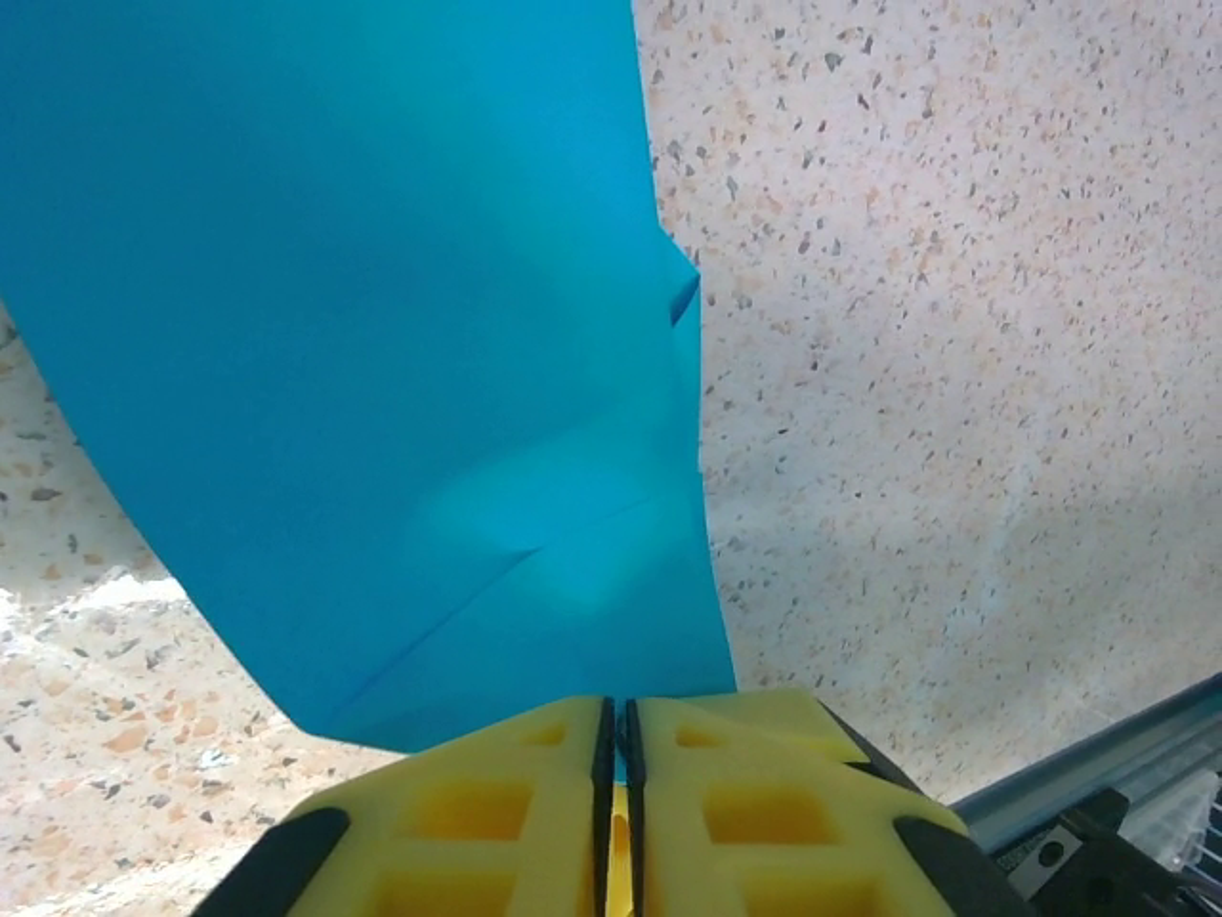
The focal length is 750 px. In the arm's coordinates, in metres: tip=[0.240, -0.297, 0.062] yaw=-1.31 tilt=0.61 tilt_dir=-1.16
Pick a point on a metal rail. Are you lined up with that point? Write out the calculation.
Metal rail: at (1127, 765)
Where the gripper would land if lowered straight down: (460, 561)
Offset right in the image ~ 0.372 m
Offset up in the image ~ -0.247 m
Image right, in the arm's axes = (cos(yaw), sin(yaw)) = (cos(-1.31), sin(-1.31)) = (0.258, -0.966)
Image up, in the arm's axes = (-sin(yaw), cos(yaw)) = (0.966, 0.258)
Move = offset right * image right + offset up * image up = 0.372 * (0.258, -0.966) + (-0.247) * (0.966, 0.258) = (-0.143, -0.423) m
Goal = tip + move = (0.240, -0.297) + (-0.143, -0.423) = (0.097, -0.720) m
Distance to move = sqrt((-0.143)**2 + (-0.423)**2) = 0.447 m
Lined up (within 0.02 m)? 0.447 >= 0.02, so no
